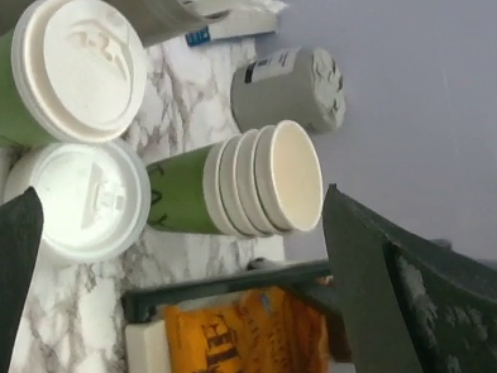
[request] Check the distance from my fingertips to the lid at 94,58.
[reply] 16.0 centimetres
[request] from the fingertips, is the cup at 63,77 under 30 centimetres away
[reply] yes
